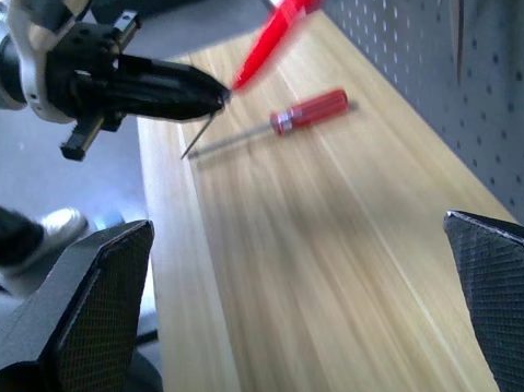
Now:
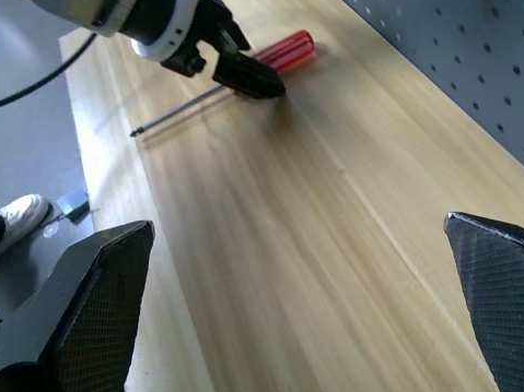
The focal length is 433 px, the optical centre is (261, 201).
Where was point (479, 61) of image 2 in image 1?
[477, 126]
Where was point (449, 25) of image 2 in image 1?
[456, 96]
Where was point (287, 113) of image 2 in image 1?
[318, 153]
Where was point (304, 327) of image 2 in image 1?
[314, 320]
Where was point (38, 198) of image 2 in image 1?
[77, 214]
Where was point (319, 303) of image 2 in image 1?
[329, 303]
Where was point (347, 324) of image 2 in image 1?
[349, 322]
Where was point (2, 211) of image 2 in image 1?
[43, 221]
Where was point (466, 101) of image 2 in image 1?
[468, 158]
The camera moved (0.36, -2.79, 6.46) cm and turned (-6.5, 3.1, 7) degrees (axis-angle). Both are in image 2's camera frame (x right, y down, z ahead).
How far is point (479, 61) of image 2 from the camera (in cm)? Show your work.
Match in image 1: (477, 126)
Lens distortion: small
Without the rotation = (477, 126) rotated by (6.5, -3.1, -7) degrees = (441, 52)
Shift in x = 441 - 479 = -38 px
Pixels from centre = 441 - 261 = 180 px
Depth = (focal length * move right - pixels from centre * move ahead) / shift = (433 * 0.36 - 180 * 6.46) / (-38) = (155.88 - 1162.8) / (-38) = -1006.92 / (-38) = 26.5 cm
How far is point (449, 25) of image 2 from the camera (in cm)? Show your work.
Match in image 1: (456, 96)
Lens distortion: small
Without the rotation = (456, 96) rotated by (6.5, -3.1, -7) degrees = (418, 23)
Shift in x = 418 - 449 = -31 px
Pixels from centre = 418 - 261 = 157 px
Depth = (focal length * move right - pixels from centre * move ahead) / shift = (433 * 0.36 - 157 * 6.46) / (-31) = (155.88 - 1014.22) / (-31) = -858.34 / (-31) = 27.7 cm
